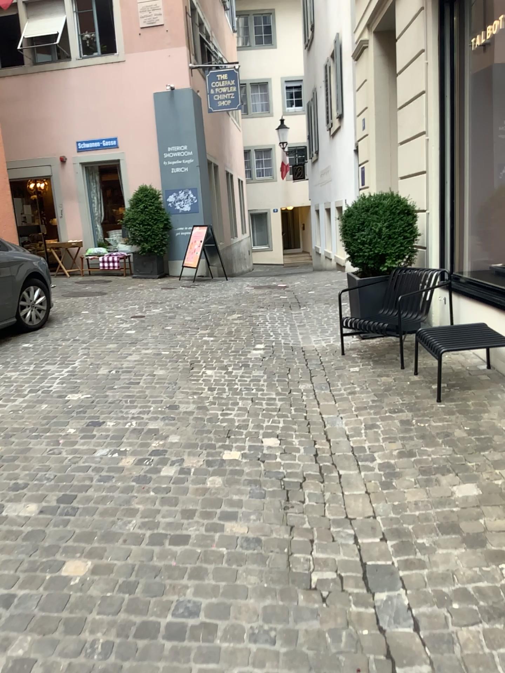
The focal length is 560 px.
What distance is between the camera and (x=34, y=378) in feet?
15.1

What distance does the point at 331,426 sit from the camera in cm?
366

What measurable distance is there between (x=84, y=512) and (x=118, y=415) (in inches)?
47.6

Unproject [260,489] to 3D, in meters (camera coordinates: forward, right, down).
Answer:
(2.92, 0.05, 0.84)

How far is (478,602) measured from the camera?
2047 mm

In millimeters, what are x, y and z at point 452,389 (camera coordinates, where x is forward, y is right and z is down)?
(4078, 1467, 438)

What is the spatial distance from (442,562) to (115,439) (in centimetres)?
205

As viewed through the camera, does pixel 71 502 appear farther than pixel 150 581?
Yes

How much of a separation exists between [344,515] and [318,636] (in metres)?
0.77

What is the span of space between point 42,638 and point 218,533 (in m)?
0.84

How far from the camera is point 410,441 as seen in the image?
10.9ft

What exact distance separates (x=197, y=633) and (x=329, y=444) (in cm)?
164

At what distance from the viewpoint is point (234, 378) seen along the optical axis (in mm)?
4590

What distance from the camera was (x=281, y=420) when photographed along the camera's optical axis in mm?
3770

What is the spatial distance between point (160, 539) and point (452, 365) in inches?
117

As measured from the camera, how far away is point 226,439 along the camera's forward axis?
3504 mm

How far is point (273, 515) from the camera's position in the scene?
268cm

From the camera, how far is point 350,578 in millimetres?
2242

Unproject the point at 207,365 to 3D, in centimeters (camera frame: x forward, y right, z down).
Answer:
(494, -38, 32)
